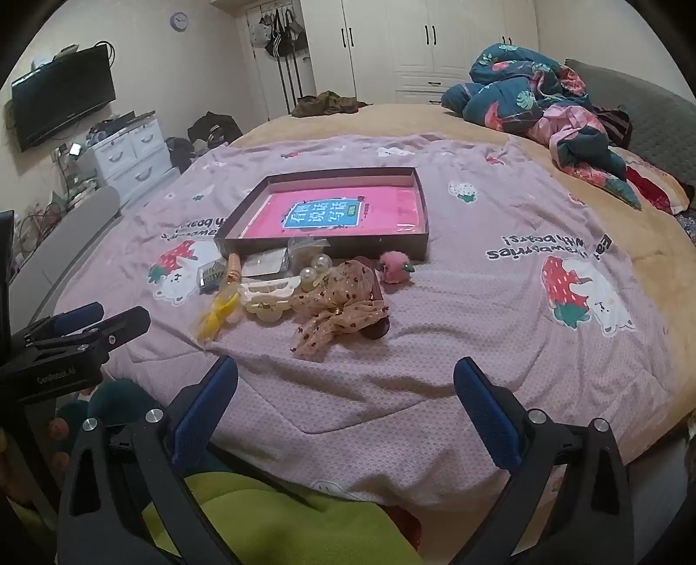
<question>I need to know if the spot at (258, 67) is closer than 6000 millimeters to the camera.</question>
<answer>Yes</answer>
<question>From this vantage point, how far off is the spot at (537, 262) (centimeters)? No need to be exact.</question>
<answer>Roughly 29 centimeters</answer>
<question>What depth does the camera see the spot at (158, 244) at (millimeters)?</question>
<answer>Roughly 455 millimeters</answer>
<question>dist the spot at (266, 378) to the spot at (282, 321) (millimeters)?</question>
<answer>Roughly 71 millimeters</answer>
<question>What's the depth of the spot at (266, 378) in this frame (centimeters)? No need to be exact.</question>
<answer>Roughly 24 centimeters</answer>
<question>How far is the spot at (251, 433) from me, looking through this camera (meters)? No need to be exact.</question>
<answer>Roughly 0.21 meters</answer>
